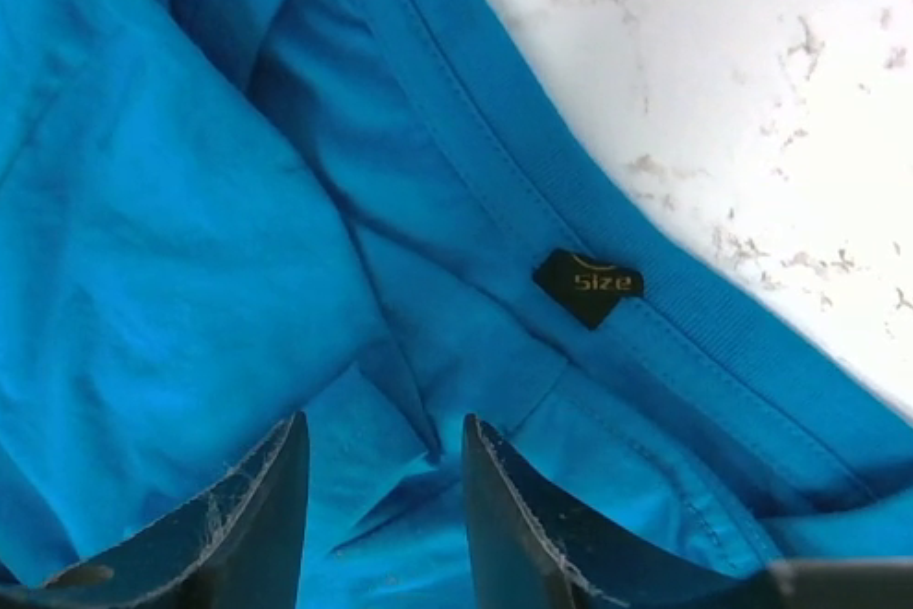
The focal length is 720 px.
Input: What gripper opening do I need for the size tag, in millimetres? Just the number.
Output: 16
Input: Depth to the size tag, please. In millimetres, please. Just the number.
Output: 140
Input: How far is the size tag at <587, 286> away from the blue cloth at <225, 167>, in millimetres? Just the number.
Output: 79
